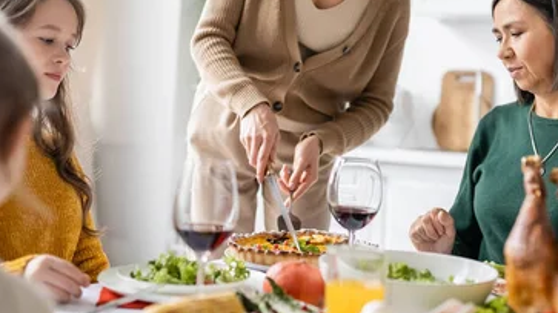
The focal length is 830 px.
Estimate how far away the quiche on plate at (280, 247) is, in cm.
163.9
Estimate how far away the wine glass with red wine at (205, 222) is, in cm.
113.9
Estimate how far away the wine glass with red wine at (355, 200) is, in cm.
147.4
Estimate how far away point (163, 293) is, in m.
1.265
